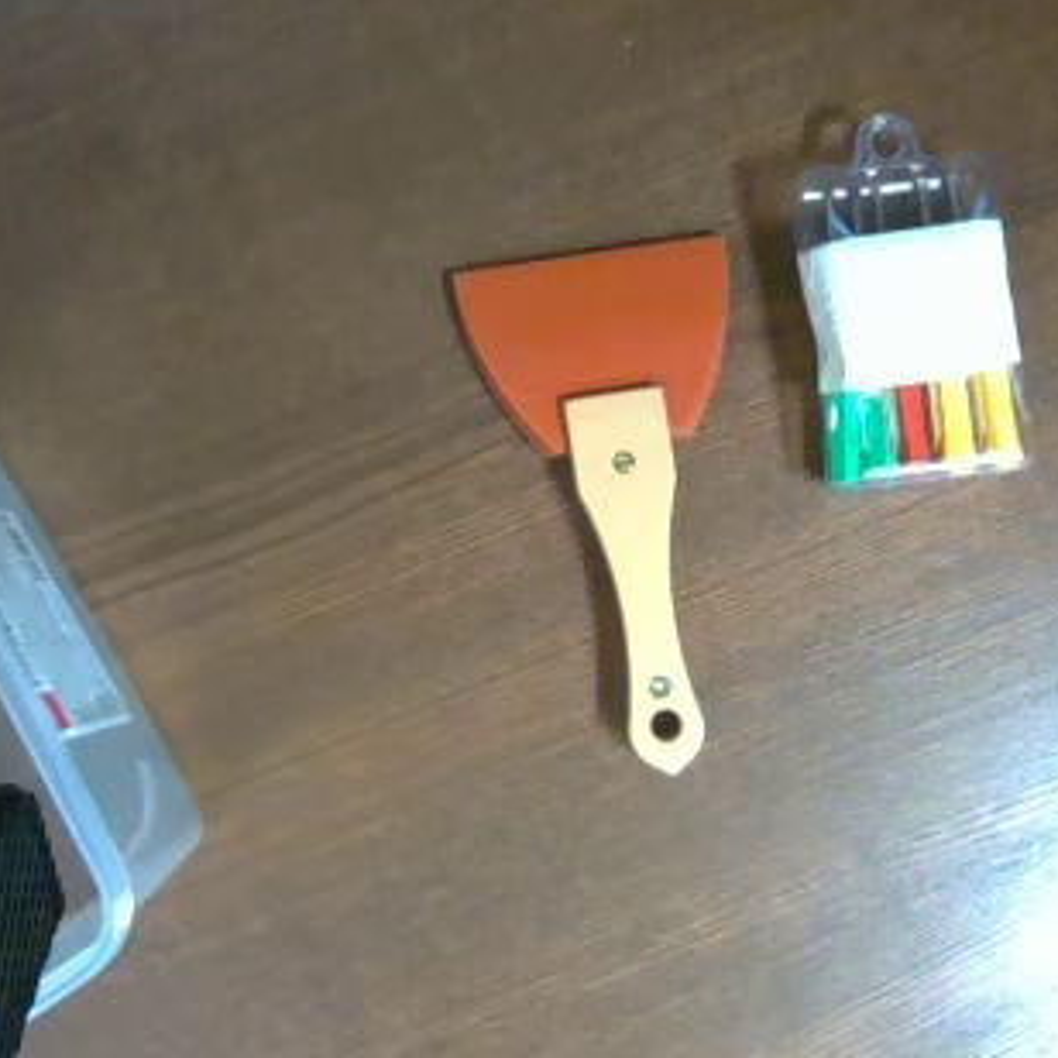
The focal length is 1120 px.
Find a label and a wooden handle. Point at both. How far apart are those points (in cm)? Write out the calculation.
Label: at (908, 290), depth ≈ 36.9 cm
Wooden handle: at (620, 420), depth ≈ 38.2 cm
Offset in the image plane ≈ 10.4 cm
Depth offset = 38.2 − 36.9 = 1.3 cm
Straight-line distance = √(offset in the image plane² + depth offset²) = √(10.4² + 1.3²) = 10.5 cm
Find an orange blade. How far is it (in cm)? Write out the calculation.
Pixel: (595, 321)
Opposite edges: (481, 366), (722, 330)
Span in pixels = √((722 − 481)² + (366 − 330)²) = 244 px
True span ≈ 8.6 cm
Distance from the camera = focal length × true span ÷ span in pixels = 1120 × 8.6 ÷ 244 = 39.5 cm
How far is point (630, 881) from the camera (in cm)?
38.0
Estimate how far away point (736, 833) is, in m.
0.382
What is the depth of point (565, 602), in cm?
39.1
